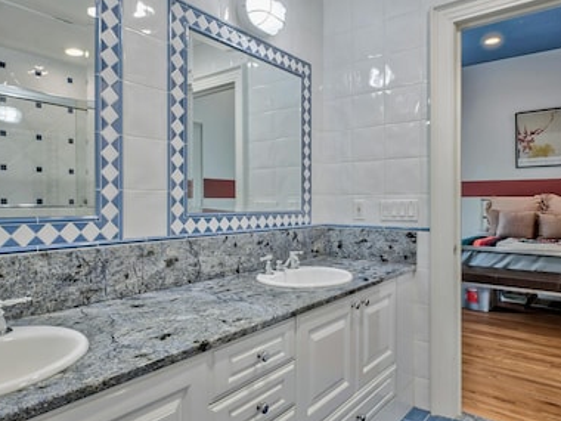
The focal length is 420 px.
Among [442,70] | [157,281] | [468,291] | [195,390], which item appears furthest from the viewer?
[468,291]

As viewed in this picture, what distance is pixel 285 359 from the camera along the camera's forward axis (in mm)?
1326

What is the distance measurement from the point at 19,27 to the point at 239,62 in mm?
988

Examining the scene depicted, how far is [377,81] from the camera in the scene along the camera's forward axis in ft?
7.67

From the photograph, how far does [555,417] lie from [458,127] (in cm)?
154

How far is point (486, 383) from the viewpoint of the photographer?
265cm

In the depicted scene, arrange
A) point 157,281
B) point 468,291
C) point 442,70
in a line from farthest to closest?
point 468,291, point 442,70, point 157,281

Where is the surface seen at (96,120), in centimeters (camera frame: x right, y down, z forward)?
(-62, -30, 132)

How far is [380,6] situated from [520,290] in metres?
2.75

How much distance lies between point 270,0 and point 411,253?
1443mm

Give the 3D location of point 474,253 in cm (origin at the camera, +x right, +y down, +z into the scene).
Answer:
(179, 39, 412)

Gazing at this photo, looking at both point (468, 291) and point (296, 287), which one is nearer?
point (296, 287)

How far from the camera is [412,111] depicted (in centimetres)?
223

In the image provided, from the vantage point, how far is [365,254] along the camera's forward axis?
239 centimetres

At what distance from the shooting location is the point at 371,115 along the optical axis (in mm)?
2364

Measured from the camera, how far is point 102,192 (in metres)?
1.34

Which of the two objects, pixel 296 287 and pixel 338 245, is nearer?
pixel 296 287

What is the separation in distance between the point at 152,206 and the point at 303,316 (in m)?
0.67

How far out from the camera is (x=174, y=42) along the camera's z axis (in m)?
1.58

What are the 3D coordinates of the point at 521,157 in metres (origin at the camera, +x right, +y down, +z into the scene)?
(2.67, -0.60, 4.93)

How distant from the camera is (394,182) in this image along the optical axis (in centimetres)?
230

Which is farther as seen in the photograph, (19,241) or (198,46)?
(198,46)

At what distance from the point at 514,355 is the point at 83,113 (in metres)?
3.22
